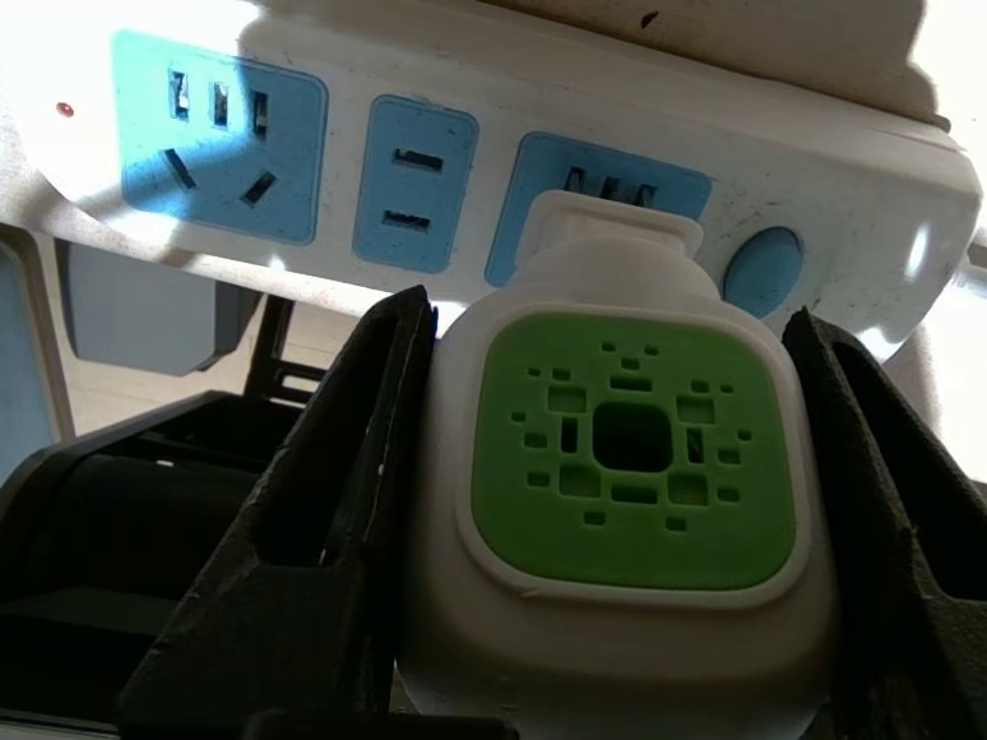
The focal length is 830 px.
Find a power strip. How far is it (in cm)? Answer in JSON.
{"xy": [313, 119], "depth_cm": 14.0}
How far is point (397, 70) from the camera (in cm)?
13.5
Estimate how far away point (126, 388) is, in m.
1.253
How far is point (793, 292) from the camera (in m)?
0.161
